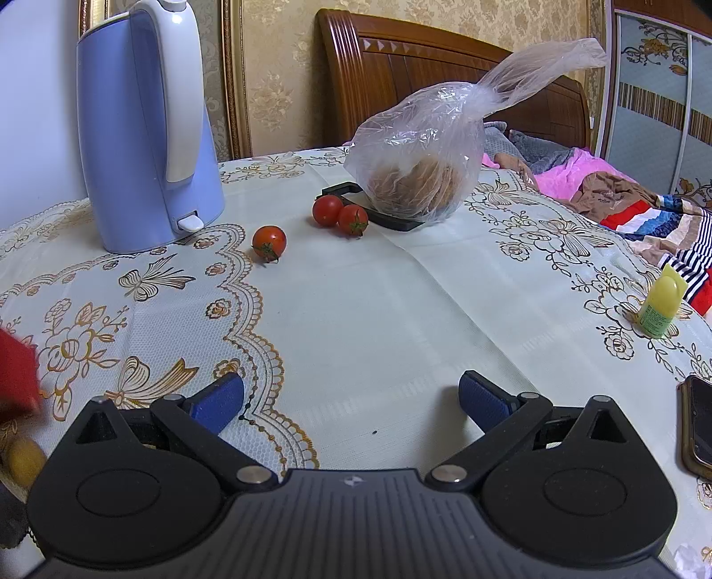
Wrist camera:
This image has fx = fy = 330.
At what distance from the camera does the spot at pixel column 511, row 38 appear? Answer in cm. approx. 103.7 cm
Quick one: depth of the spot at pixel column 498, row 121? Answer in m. approx. 1.057 m
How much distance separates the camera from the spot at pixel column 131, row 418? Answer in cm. approx. 7.5 cm
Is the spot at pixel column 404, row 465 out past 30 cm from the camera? no
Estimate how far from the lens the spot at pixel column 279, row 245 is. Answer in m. approx. 0.241 m
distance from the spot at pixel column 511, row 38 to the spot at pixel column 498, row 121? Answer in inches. approx. 20.9 in
